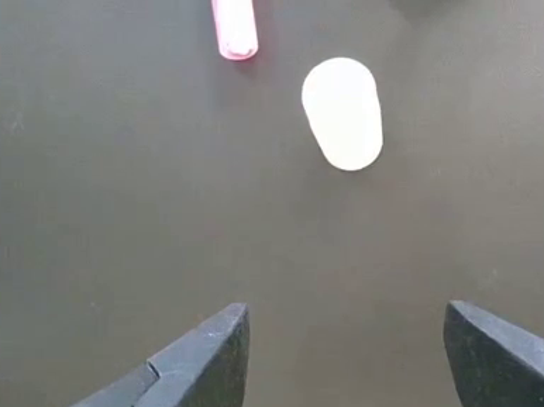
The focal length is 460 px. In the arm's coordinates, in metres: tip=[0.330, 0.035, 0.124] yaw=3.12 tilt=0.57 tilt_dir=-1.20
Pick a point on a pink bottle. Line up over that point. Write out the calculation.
Pink bottle: at (234, 28)
Going straight down, the gripper lands at: (397, 328)
Offset right in the image ≈ -0.085 m
Offset up in the image ≈ 0.166 m
Image right, in the arm's axes = (cos(yaw), sin(yaw)) = (cos(3.12), sin(3.12)) = (-1.000, 0.022)
Image up, in the arm's axes = (-sin(yaw), cos(yaw)) = (-0.022, -1.000)
Move = offset right * image right + offset up * image up = -0.085 * (-1.000, 0.022) + 0.166 * (-0.022, -1.000) = (0.081, -0.168) m
New position = tip + move = (0.330, 0.035) + (0.081, -0.168) = (0.411, -0.133) m
Distance to move = sqrt(0.081^2 + (-0.168)^2) = 0.187 m
Already lined up (within 0.02 m)? 0.187 >= 0.02, so no
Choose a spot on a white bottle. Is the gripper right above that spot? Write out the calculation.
White bottle: at (344, 111)
Going straight down, the gripper lands at: (397, 328)
Offset right in the image ≈ -0.016 m
Offset up in the image ≈ 0.090 m
Image right, in the arm's axes = (cos(yaw), sin(yaw)) = (cos(3.12), sin(3.12)) = (-1.000, 0.022)
Image up, in the arm's axes = (-sin(yaw), cos(yaw)) = (-0.022, -1.000)
Move = offset right * image right + offset up * image up = -0.016 * (-1.000, 0.022) + 0.090 * (-0.022, -1.000) = (0.014, -0.090) m
New position = tip + move = (0.330, 0.035) + (0.014, -0.090) = (0.344, -0.055) m
Distance to move = sqrt(0.014^2 + (-0.090)^2) = 0.091 m
Lined up (within 0.02 m)? 0.091 >= 0.02, so no
